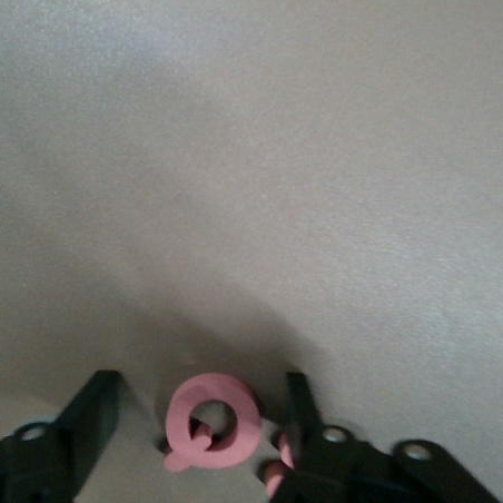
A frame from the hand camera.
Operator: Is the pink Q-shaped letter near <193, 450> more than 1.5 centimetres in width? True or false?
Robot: True
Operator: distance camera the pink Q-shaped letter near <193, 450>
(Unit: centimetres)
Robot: About 14.6 centimetres
